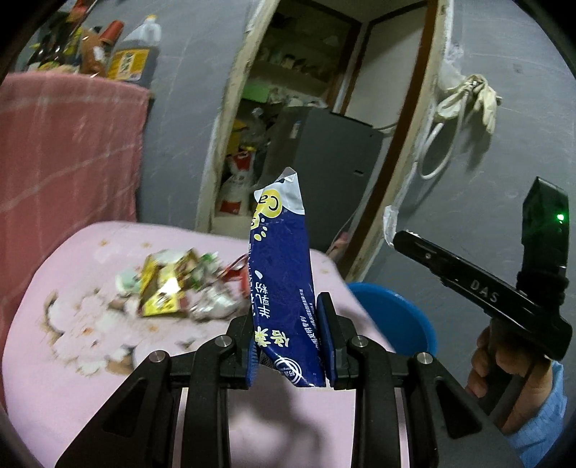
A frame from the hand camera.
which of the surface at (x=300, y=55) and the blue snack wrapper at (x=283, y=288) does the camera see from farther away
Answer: the surface at (x=300, y=55)
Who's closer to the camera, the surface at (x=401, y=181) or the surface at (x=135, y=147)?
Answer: the surface at (x=135, y=147)
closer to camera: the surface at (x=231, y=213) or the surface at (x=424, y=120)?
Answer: the surface at (x=424, y=120)
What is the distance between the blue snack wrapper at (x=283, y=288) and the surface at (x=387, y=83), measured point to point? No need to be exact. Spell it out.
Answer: sixty-three inches
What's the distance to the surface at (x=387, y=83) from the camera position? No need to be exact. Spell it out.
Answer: forty-two inches
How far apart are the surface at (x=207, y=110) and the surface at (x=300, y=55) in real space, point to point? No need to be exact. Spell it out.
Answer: sixty-two inches
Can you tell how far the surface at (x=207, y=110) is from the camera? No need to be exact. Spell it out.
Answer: twenty-one inches
